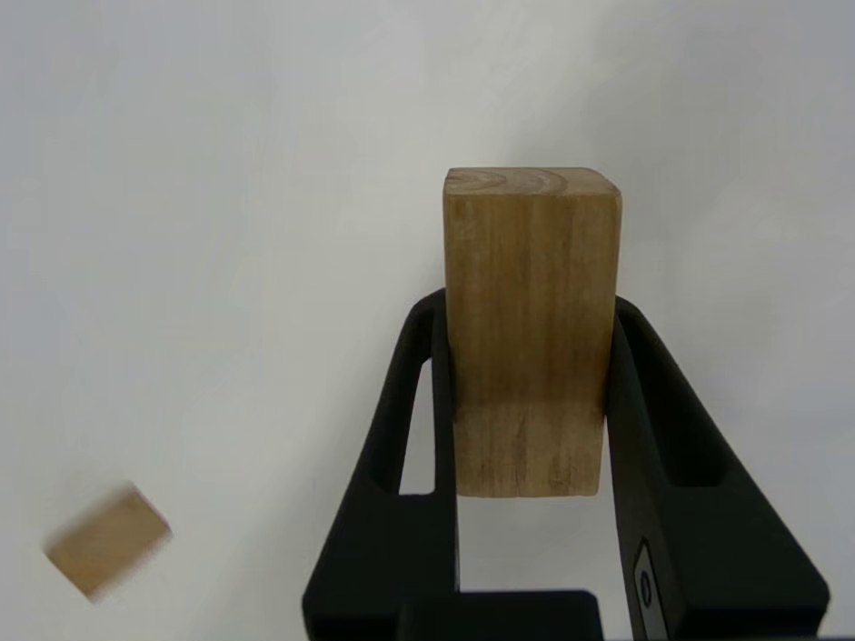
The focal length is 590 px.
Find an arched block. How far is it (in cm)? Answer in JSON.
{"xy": [531, 327], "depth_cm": 10.1}
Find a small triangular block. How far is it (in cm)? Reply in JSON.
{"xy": [107, 541], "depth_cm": 22.2}
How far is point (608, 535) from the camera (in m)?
0.223
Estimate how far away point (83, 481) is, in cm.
22.5
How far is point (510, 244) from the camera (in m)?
0.095
